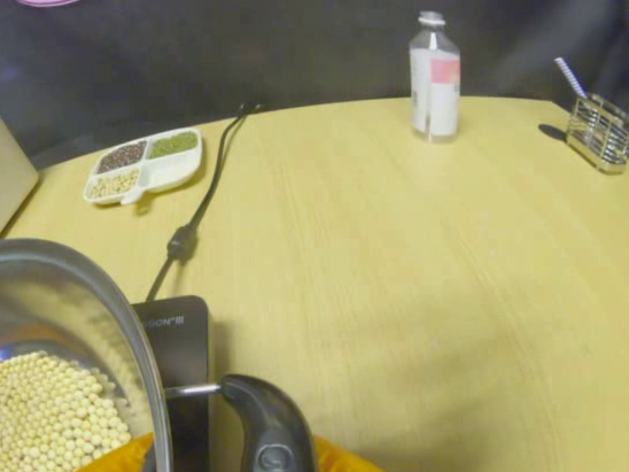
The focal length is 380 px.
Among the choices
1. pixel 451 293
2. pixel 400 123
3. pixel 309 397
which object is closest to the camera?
pixel 309 397

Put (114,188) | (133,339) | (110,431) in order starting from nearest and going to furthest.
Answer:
(133,339) → (110,431) → (114,188)

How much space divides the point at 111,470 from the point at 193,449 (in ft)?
0.185

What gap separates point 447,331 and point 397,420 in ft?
0.272

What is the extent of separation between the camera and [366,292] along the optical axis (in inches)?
11.01

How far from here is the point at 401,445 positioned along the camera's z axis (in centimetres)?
18.6

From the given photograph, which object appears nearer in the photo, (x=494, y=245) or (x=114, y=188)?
(x=494, y=245)

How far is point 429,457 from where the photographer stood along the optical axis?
178 millimetres

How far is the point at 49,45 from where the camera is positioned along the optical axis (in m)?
0.383

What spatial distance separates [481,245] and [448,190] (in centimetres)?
9.1

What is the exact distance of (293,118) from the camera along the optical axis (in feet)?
1.747

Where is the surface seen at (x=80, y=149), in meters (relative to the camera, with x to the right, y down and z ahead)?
(-0.386, -0.185, 0.531)

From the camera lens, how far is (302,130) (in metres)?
0.498

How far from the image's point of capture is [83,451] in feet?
0.417

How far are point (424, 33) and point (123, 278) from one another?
44.8 centimetres

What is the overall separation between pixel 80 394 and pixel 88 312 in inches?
2.20

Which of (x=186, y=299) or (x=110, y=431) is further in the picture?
(x=186, y=299)

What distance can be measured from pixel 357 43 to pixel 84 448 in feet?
2.072

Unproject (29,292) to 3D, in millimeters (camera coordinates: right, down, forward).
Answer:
(-159, 32, 161)

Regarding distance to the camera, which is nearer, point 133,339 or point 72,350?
point 133,339

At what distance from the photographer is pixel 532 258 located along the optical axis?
0.995 feet

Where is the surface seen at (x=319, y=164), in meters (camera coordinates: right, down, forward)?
(0.009, -0.093, 0.424)

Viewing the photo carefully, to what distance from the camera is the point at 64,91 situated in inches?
17.64
